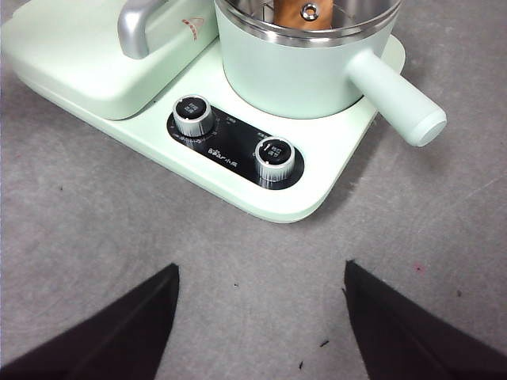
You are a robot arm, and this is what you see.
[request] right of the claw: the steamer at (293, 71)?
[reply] yes
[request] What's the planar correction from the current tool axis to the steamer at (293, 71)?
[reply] It's 2.6 centimeters to the right and 5.6 centimeters up.
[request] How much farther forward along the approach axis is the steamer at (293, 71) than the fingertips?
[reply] About 19.5 centimeters along the axis.
